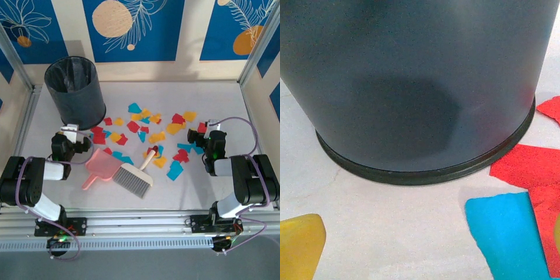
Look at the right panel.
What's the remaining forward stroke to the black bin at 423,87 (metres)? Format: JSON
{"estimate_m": 0.049}
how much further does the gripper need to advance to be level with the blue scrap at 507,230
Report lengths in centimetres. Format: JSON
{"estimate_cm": 4.0}
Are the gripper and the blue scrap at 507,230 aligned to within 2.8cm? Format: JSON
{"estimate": false}
